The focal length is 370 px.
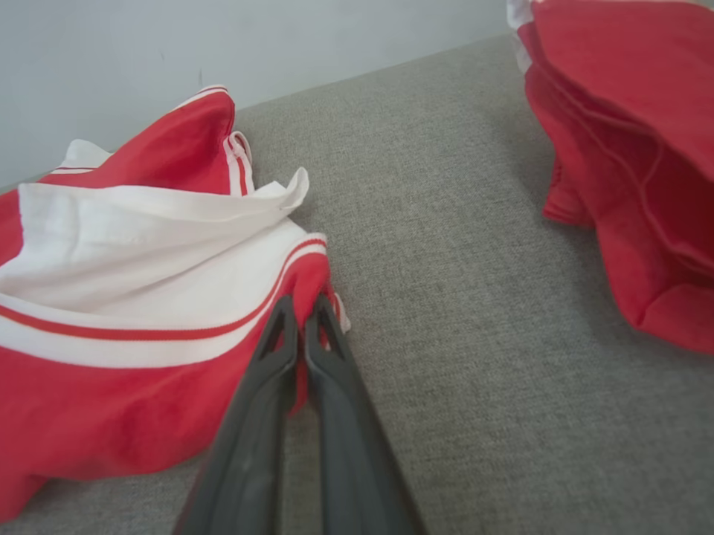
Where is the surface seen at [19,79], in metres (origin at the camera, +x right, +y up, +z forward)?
(-0.409, 0.233, 0.405)

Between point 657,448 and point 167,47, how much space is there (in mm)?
531

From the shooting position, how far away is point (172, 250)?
5.77 inches

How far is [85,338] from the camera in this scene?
0.117 meters

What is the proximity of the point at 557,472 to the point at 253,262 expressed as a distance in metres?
0.124

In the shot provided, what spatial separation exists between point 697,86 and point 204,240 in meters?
0.175

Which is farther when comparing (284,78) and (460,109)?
(284,78)

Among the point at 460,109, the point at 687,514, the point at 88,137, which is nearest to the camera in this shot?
the point at 687,514

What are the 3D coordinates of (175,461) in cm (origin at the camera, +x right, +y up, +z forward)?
(-5.8, -6.2, 10.6)

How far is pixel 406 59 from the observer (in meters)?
0.462

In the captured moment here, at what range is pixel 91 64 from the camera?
412 millimetres

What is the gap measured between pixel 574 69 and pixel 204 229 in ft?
0.473

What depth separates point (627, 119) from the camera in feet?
0.346

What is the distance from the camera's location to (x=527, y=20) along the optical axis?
153mm

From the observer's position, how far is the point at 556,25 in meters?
0.143

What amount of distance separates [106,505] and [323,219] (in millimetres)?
137

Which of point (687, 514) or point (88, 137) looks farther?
point (88, 137)

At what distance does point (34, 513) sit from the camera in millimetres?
99

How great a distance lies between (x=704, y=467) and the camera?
3.68 inches

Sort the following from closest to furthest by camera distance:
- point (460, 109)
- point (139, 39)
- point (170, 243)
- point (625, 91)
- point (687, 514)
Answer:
point (687, 514)
point (625, 91)
point (170, 243)
point (460, 109)
point (139, 39)

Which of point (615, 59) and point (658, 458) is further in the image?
point (615, 59)

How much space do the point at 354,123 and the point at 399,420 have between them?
0.189 meters

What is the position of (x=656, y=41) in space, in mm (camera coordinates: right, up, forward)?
(100, 76, 135)
